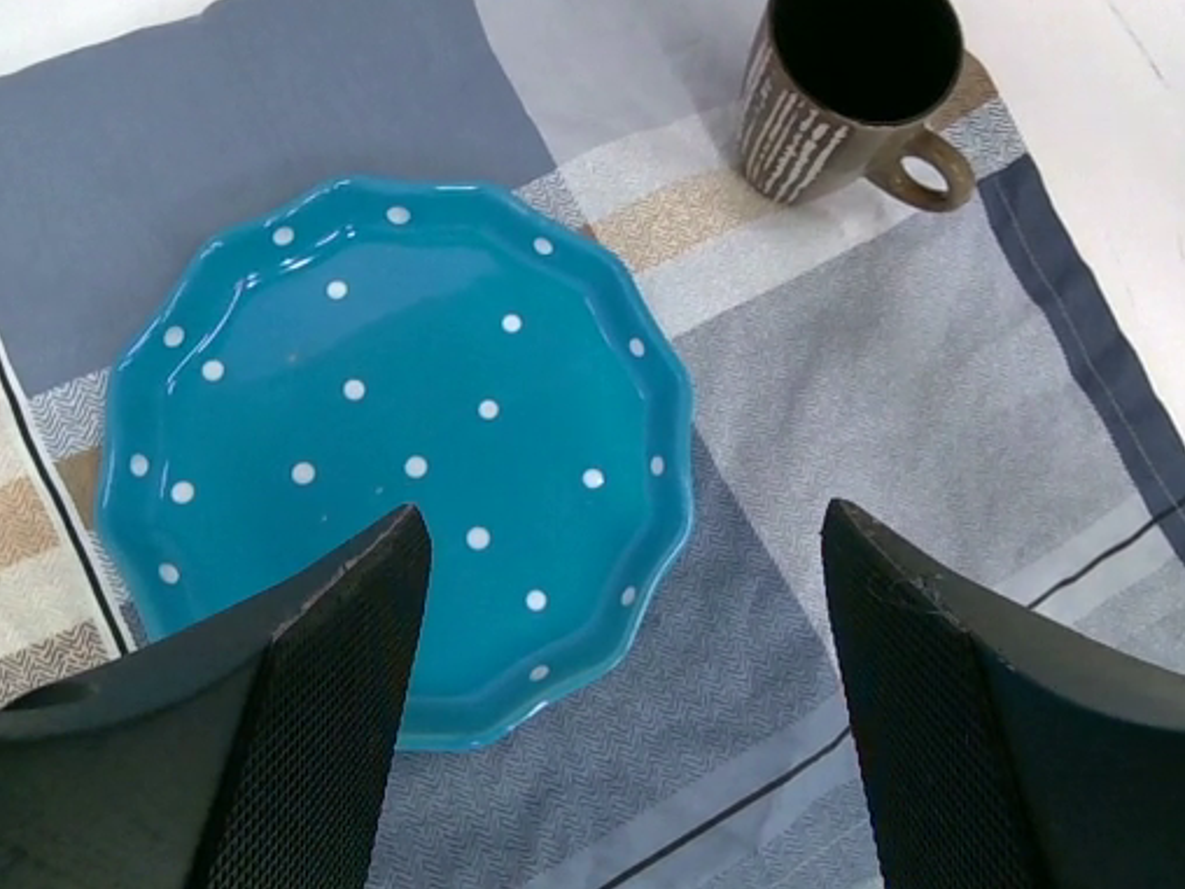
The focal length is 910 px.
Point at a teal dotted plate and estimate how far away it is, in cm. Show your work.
Location: (379, 348)
Edge pixels: (143, 333), (669, 564)
Apparent span = sqrt((669 - 143)^2 + (564 - 333)^2) = 574 px
Physical span: about 19.2 cm
Depth = focal length * physical span / apparent span = 910 * 19.2 / 574 = 30.4 cm
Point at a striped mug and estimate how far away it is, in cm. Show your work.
Location: (854, 57)
Edge pixels: (747, 72), (955, 82)
Apparent span = sqrt((955 - 747)^2 + (82 - 72)^2) = 208 px
Physical span: about 6.8 cm
Depth = focal length * physical span / apparent span = 910 * 6.8 / 208 = 29.8 cm
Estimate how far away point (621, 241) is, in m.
0.35
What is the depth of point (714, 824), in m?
0.31
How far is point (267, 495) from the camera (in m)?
0.31
